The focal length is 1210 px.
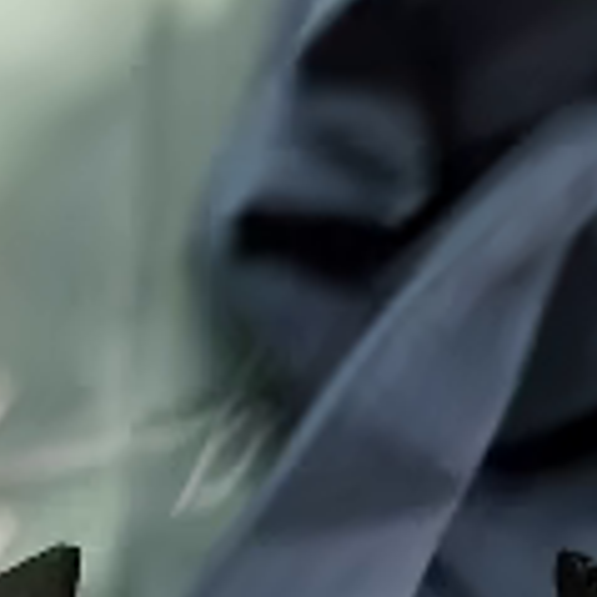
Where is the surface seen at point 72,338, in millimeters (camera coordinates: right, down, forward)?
(-36, 6, 193)

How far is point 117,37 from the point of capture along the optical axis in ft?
0.624

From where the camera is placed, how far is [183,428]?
8.29 inches

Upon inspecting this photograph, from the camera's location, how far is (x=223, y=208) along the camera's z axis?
207 millimetres

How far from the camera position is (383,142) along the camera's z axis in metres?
0.216

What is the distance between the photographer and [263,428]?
0.224 m

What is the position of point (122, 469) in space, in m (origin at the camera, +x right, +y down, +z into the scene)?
(-0.030, 0.029, 0.203)

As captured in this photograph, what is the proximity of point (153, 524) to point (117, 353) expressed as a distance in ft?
0.107

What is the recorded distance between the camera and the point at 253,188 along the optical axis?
0.209 metres

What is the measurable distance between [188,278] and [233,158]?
0.022 meters

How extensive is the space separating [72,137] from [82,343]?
32mm

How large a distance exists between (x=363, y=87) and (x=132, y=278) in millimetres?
53

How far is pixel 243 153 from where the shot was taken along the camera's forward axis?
208 millimetres

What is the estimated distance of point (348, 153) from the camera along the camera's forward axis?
214mm

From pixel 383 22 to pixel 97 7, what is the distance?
0.052 m

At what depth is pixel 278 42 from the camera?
0.210 m

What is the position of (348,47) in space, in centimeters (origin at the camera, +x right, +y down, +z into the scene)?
(0.9, -4.3, 21.1)

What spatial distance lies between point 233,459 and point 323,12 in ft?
0.263
